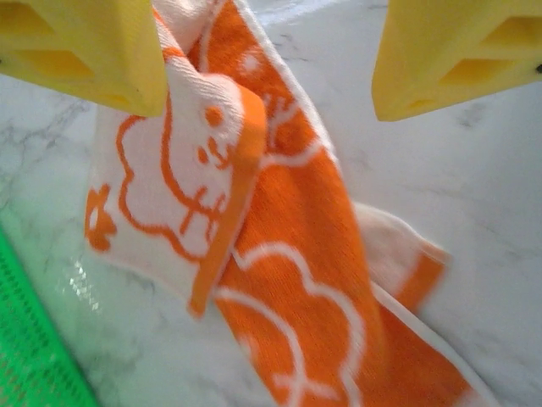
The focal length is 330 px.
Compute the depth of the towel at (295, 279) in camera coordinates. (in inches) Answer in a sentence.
The scene depth at the towel at (295, 279) is 7.1 in.
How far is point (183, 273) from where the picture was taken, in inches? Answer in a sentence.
The z-distance from the camera to point (183, 273) is 8.8 in.
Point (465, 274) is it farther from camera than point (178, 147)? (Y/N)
N
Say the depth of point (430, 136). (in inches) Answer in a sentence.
In camera coordinates, point (430, 136) has a depth of 6.7 in.
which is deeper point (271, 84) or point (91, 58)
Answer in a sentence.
Of the pair point (271, 84) and point (91, 58), the one farther out is point (271, 84).
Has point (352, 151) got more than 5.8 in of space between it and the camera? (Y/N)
Y
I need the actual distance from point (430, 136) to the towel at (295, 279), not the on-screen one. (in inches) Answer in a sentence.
distance from point (430, 136) to the towel at (295, 279) is roughly 4.1 in
